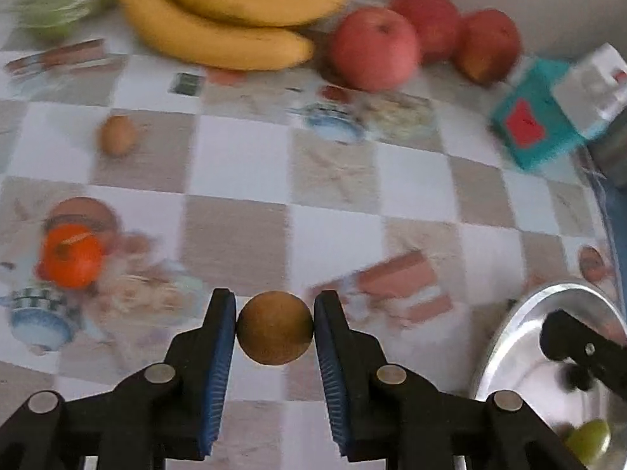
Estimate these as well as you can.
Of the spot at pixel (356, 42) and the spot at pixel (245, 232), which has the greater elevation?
the spot at pixel (356, 42)
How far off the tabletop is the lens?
around 22.9 centimetres
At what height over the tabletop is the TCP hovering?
around 9.8 centimetres
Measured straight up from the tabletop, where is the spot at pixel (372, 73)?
around 2.8 centimetres
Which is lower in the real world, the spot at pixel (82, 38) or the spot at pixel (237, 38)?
the spot at pixel (82, 38)
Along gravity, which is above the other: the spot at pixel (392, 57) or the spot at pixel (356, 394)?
the spot at pixel (356, 394)
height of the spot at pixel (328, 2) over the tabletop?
around 5.7 centimetres
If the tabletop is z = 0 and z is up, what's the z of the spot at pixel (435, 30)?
around 4.3 centimetres
